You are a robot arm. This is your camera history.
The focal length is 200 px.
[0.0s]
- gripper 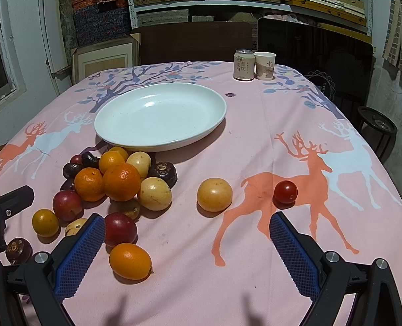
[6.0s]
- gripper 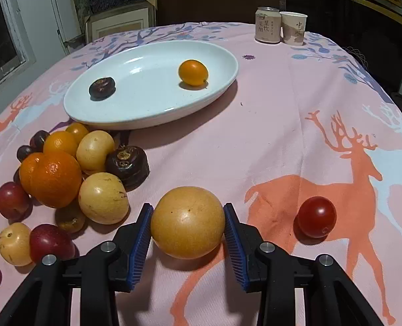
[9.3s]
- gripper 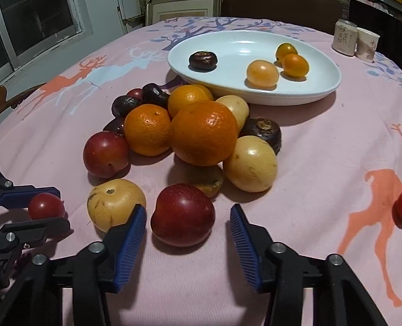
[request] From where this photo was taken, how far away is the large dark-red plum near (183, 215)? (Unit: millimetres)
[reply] 109
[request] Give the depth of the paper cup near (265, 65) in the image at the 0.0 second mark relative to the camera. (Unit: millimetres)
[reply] 547
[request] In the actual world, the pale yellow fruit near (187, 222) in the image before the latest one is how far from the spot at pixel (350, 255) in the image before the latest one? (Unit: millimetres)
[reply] 129
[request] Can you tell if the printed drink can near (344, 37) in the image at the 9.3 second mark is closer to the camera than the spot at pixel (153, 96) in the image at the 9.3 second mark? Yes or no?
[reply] no
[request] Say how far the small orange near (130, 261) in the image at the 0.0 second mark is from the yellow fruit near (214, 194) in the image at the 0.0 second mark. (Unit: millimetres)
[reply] 116
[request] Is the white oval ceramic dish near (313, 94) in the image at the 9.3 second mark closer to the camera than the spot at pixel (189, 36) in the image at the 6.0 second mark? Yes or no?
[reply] yes
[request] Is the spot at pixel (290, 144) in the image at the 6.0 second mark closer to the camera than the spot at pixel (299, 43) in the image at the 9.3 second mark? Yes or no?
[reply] yes
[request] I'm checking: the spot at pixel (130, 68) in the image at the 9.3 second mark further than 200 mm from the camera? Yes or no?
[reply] yes
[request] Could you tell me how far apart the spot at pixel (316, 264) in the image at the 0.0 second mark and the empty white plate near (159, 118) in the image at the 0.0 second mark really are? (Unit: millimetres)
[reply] 379
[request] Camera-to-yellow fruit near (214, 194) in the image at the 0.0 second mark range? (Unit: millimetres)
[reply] 228
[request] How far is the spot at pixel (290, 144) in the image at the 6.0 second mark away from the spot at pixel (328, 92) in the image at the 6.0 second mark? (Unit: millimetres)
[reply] 144
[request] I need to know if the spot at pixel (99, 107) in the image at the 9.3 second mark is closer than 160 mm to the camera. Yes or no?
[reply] no
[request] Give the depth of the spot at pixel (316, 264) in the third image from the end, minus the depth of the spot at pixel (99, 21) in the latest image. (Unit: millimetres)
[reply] -1009
